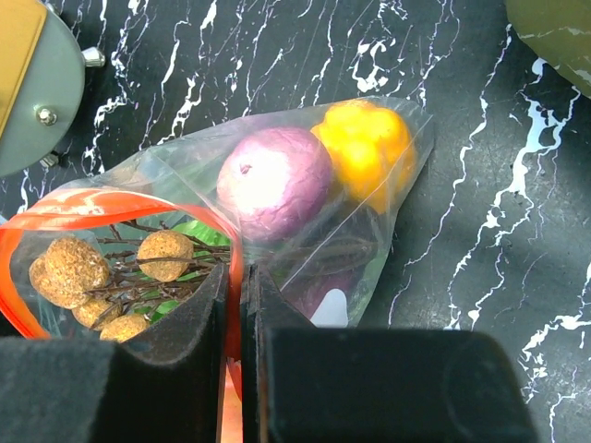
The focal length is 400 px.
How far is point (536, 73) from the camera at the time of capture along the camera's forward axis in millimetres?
285

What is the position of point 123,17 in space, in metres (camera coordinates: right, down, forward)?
(-0.208, -0.247, 0.467)

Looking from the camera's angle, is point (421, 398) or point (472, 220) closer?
point (421, 398)

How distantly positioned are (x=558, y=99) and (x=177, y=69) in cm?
34.8

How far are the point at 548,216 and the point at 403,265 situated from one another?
0.102 meters

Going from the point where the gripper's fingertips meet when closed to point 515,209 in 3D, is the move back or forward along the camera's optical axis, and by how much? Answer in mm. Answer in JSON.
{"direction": "forward", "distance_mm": 143}

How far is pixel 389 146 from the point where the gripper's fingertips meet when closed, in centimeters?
14.1

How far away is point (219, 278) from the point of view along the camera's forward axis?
122 mm

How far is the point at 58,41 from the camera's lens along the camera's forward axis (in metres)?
0.406

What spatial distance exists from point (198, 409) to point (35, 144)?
1.692 ft

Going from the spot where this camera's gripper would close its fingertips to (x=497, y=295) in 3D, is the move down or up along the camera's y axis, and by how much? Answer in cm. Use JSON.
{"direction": "down", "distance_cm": 3.4}

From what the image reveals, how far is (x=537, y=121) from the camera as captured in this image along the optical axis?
0.933 ft

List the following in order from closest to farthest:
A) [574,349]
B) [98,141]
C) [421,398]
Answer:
[421,398]
[574,349]
[98,141]

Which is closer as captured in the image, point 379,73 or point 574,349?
point 574,349

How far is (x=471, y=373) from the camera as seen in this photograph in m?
0.034

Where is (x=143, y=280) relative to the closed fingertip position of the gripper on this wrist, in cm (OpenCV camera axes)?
(-4.2, 0.6, 1.4)

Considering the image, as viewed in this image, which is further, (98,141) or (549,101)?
(98,141)

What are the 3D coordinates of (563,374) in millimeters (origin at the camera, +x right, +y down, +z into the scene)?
(178, 102, 279)

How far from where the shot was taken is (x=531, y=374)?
0.287 m

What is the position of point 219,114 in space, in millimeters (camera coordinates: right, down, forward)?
(-78, -109, 404)

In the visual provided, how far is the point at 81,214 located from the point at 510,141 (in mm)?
280

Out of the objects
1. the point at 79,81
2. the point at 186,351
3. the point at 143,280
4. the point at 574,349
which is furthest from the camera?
the point at 79,81

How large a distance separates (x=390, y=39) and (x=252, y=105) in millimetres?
135

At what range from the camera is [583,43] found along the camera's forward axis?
0.186 metres

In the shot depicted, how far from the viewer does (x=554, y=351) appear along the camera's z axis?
28.1cm

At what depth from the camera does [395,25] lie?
326mm

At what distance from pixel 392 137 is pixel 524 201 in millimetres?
112
